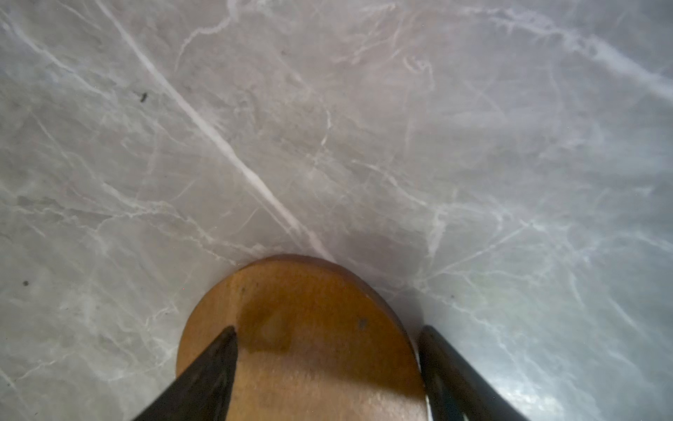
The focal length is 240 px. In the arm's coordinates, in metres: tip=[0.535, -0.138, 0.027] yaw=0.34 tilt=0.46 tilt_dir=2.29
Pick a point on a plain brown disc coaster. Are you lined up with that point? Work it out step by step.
Plain brown disc coaster: pixel (309, 328)
Spot straight below the gripper: (326, 343)
Gap right in the picture ≈ -0.006 m
Gap up in the picture ≈ 0.008 m
Picture right, in the arm's axes = (cos(yaw), sin(yaw)) = (cos(0.34), sin(0.34)) = (0.943, 0.333)
Picture up, in the arm's axes = (-sin(yaw), cos(yaw)) = (-0.333, 0.943)
Move = gap right × picture right + gap up × picture up = -0.006 × (0.943, 0.333) + 0.008 × (-0.333, 0.943) = (-0.008, 0.006) m
Goal = tip + move = (0.535, -0.138) + (-0.008, 0.006) = (0.527, -0.132) m
Distance to move = √((-0.008)² + 0.006²) = 0.010 m
Lined up (within 0.02 m)? 0.010 < 0.02, so yes
